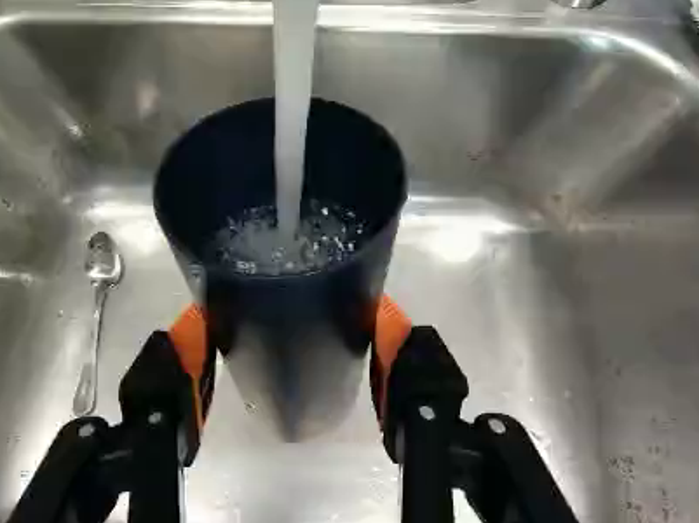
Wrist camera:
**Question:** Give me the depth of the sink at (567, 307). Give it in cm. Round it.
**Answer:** approx. 42 centimetres

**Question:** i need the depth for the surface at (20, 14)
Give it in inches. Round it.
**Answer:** approx. 10 inches

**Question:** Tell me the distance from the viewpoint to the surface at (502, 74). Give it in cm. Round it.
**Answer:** approx. 33 centimetres

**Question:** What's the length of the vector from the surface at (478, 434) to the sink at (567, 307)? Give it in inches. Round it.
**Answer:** approx. 13 inches

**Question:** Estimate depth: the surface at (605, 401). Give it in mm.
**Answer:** approx. 383 millimetres

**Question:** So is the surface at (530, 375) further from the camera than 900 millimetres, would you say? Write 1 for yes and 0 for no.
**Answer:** 0

